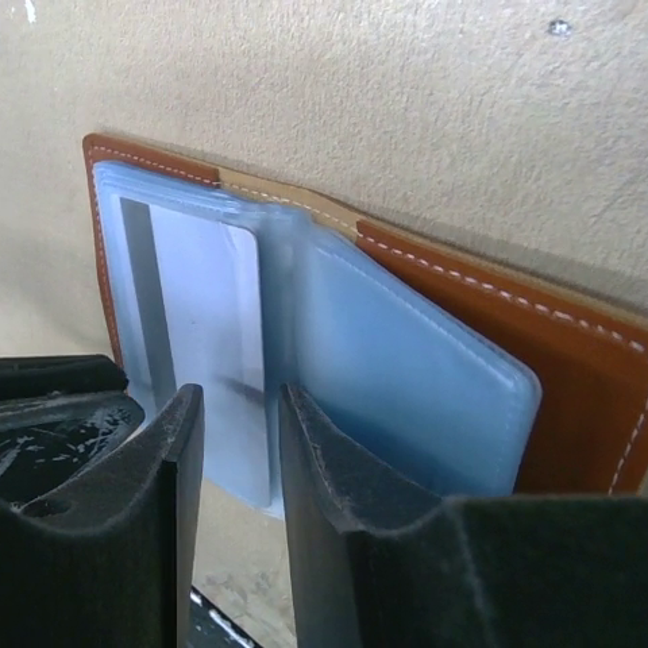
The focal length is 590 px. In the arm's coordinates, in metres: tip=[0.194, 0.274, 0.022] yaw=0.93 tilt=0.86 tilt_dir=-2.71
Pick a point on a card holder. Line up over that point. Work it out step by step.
Card holder: pixel (258, 307)
Where the gripper would land: (247, 389)
Offset right in the picture ~ 0.004 m
Offset up in the picture ~ 0.026 m
Picture right, in the arm's axes = (cos(yaw), sin(yaw)) = (cos(0.93), sin(0.93)) = (0.598, 0.802)
Picture up, in the arm's axes = (-sin(yaw), cos(yaw)) = (-0.802, 0.598)
Move = offset right * picture right + offset up * picture up = 0.004 * (0.598, 0.802) + 0.026 * (-0.802, 0.598) = (-0.018, 0.019) m
Goal = tip + move = (0.194, 0.274) + (-0.018, 0.019) = (0.176, 0.293) m
Distance to move = sqrt((-0.018)**2 + 0.019**2) = 0.026 m
Lined up before the move (within 0.02 m)? 0.026 >= 0.02, so no
